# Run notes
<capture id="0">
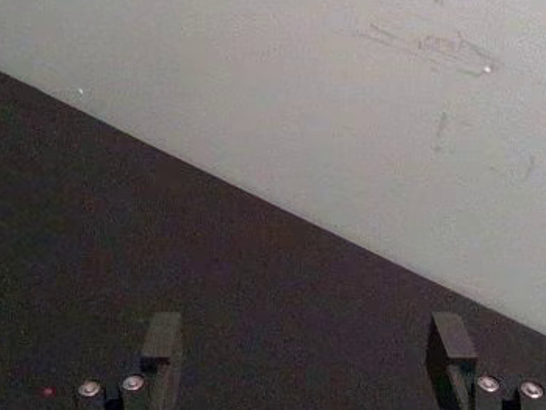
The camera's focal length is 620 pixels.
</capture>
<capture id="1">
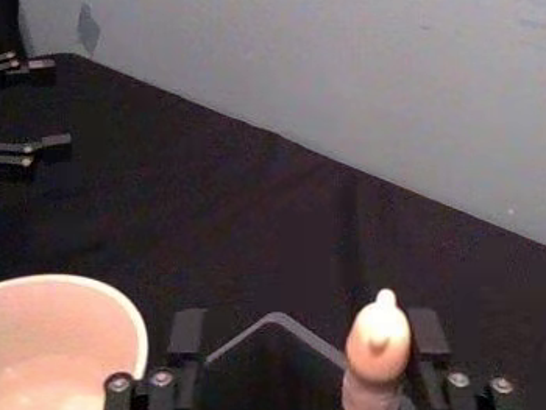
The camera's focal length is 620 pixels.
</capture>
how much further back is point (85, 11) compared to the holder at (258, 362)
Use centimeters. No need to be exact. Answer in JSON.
{"result_cm": 59}
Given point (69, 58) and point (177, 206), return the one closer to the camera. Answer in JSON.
{"result": "point (177, 206)"}
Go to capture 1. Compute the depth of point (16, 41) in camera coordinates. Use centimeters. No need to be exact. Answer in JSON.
{"result_cm": 98}
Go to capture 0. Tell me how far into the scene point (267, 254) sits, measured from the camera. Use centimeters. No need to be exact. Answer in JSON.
{"result_cm": 40}
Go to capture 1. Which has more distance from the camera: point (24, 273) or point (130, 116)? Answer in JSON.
{"result": "point (130, 116)"}
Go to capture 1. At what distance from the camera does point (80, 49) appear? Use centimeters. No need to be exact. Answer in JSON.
{"result_cm": 87}
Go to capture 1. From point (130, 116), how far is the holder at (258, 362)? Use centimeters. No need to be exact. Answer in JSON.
{"result_cm": 50}
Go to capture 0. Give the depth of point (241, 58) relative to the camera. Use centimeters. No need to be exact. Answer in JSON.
{"result_cm": 42}
